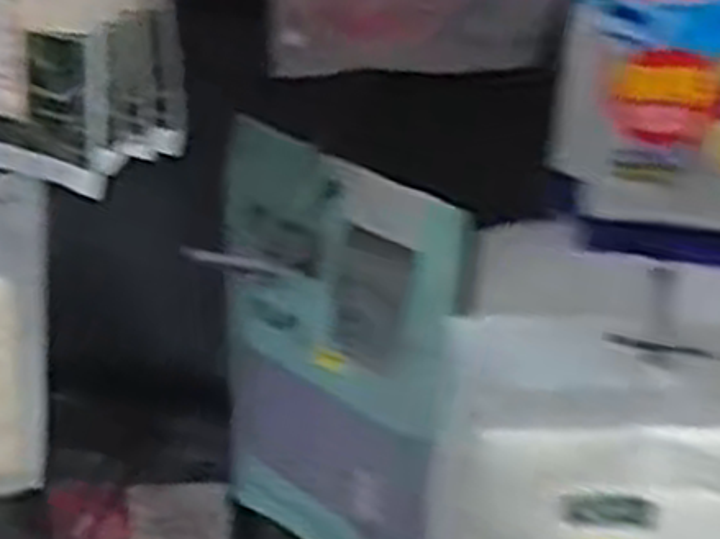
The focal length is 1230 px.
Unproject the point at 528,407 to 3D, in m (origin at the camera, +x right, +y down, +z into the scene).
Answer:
(0.069, 0.058, 0.554)

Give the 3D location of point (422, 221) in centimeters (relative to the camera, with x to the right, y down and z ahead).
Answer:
(2.9, -2.5, 65.0)

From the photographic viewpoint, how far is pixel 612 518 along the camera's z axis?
0.586m

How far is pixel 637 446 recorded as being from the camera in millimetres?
568

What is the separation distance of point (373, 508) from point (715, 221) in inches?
12.63

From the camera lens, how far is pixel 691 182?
0.498 meters

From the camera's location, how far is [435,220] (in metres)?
0.648

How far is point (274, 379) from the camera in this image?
2.453ft

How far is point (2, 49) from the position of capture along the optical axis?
0.516 m

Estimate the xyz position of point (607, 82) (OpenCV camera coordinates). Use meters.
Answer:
(0.091, -0.072, 0.489)

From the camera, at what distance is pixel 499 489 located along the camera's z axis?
573 millimetres

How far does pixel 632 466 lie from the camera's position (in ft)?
1.877

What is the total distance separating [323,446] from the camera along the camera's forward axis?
2.463ft
